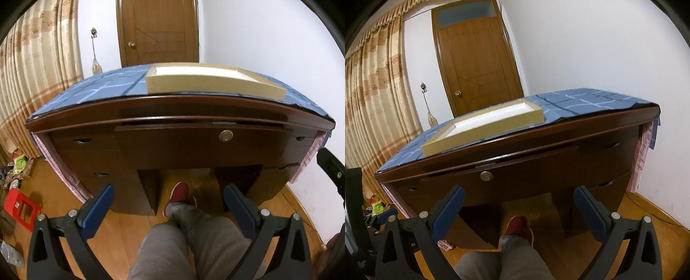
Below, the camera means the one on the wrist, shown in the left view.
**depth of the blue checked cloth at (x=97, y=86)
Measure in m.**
Around 0.335 m.

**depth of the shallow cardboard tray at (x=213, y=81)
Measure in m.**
Around 0.204 m.

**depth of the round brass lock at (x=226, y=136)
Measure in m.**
Around 0.263 m.

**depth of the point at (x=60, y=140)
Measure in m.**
Around 0.362 m.

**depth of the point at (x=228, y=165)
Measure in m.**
Around 0.332 m.

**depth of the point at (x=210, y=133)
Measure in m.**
Around 0.260 m.

